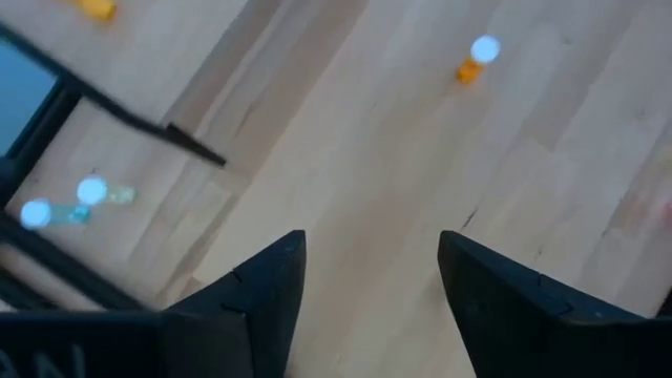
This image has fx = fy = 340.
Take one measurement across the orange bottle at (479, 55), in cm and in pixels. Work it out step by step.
Actual size ≈ 6.4 cm
Endpoints: (457, 79), (495, 38)
Size in pixels = √((495 − 457)² + (79 − 38)²) = 56 px
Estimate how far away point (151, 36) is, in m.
0.265
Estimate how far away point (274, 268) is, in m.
0.080
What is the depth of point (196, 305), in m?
0.062
